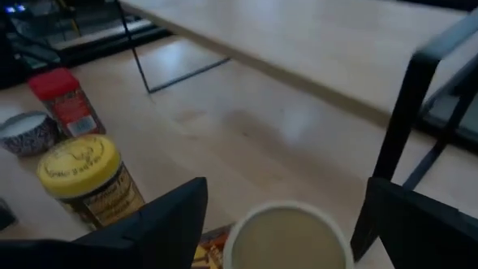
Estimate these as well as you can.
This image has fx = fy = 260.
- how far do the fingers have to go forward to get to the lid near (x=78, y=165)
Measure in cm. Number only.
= 6.2
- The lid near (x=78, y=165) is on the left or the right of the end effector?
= left
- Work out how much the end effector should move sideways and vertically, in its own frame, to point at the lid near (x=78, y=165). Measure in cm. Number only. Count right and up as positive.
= -13.4, -2.0
